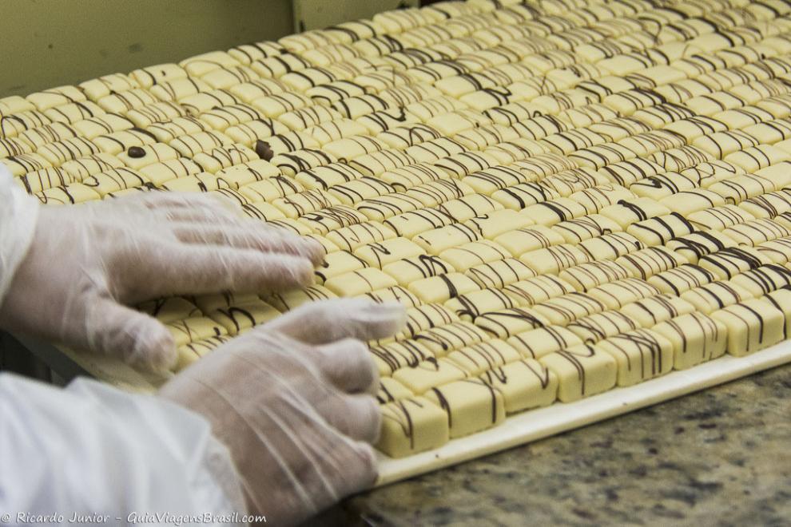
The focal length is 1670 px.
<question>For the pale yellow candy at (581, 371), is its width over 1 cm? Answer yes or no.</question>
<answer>Yes.</answer>
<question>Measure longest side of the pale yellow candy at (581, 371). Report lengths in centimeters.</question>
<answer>3.5 cm.</answer>
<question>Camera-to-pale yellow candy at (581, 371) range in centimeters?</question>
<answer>73.8 cm.</answer>
